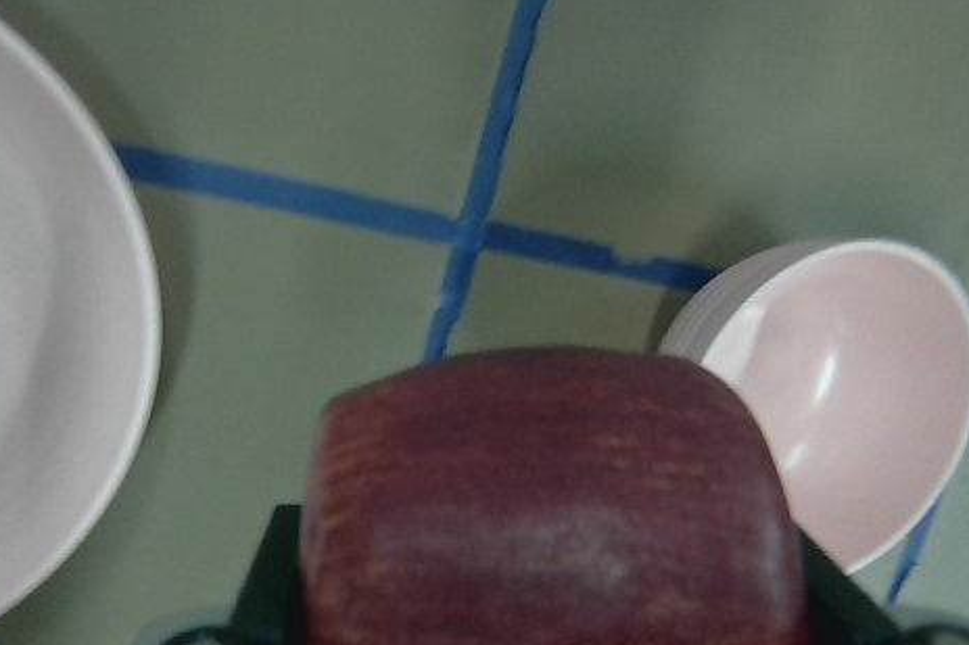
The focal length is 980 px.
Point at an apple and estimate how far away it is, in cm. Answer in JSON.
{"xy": [554, 587], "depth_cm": 11.6}
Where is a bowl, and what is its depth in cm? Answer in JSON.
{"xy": [846, 341], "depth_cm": 36.1}
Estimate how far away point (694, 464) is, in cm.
12.6
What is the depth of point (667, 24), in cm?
31.9
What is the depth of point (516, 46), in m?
0.304
